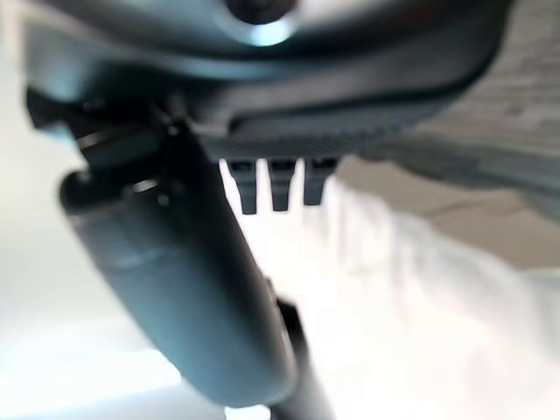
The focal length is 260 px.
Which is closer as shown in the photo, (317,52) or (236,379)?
(317,52)

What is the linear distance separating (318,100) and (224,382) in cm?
7.4

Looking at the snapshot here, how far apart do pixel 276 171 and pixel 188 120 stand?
0.10m

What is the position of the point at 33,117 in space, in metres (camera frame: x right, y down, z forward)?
(-0.047, -0.019, 0.050)

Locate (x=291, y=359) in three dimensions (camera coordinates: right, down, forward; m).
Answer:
(0.004, 0.047, 0.089)

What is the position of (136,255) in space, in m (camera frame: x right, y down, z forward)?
(-0.028, 0.007, 0.051)

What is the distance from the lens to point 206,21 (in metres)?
0.04

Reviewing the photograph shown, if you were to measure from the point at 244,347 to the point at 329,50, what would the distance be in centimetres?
6.7

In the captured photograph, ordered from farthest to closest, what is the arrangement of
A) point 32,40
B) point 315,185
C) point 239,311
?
point 315,185 > point 239,311 > point 32,40

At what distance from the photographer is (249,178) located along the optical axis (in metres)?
0.15

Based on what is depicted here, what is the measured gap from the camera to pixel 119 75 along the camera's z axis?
0.147 feet

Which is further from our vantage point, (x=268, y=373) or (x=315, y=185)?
(x=315, y=185)

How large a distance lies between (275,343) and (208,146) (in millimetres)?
56

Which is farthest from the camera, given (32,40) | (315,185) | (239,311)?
(315,185)

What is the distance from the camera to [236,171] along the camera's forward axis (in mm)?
141

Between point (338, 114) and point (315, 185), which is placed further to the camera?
point (315, 185)

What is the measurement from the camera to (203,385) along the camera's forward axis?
72 millimetres

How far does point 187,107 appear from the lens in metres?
0.05

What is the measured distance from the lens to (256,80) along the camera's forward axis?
4.7cm

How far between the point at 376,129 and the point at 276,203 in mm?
133

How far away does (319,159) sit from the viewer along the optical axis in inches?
5.22

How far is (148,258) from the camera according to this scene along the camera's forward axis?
0.170 feet
